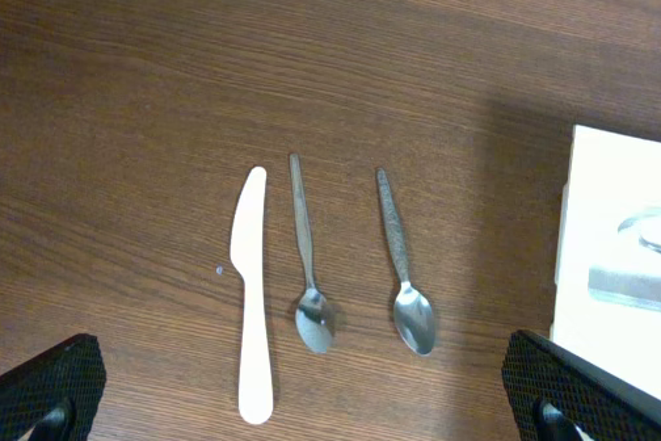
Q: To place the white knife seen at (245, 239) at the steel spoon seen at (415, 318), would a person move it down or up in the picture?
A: down
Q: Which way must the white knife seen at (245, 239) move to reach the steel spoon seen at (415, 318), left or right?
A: right
